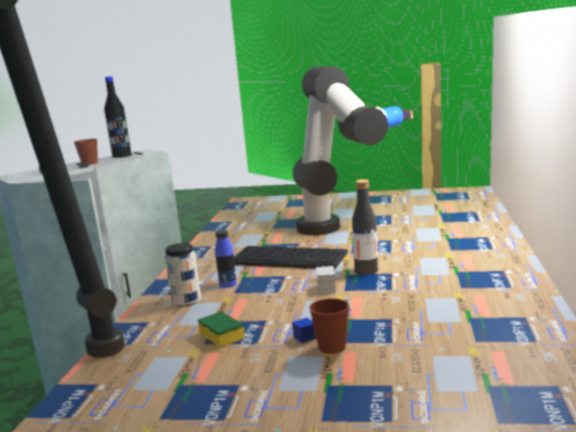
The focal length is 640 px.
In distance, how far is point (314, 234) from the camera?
1920 millimetres

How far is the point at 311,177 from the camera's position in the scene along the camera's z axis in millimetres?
1878

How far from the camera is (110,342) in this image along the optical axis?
4.097 ft

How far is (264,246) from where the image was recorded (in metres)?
1.81

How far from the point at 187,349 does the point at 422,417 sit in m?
0.51

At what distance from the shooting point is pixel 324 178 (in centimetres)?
189.2

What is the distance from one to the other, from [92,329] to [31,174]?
119.8cm

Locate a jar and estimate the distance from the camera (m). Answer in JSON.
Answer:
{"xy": [182, 274], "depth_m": 1.448}

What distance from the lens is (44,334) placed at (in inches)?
90.12

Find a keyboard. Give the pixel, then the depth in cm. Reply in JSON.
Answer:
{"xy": [289, 257], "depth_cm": 169.9}

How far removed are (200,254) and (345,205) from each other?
628 mm

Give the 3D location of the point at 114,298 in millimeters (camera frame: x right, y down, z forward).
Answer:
(-341, 162, 1247)

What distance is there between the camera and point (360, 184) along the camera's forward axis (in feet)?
5.01

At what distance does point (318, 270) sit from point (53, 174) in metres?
0.64

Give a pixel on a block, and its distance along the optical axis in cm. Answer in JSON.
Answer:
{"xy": [303, 330], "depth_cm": 123.6}

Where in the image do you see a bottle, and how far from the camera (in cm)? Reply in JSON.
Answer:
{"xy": [224, 260], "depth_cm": 154.5}

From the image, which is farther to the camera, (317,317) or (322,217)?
(322,217)

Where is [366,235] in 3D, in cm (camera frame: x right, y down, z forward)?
(19.0, 4.7, 154.2)

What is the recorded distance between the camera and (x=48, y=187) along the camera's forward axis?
116.3cm
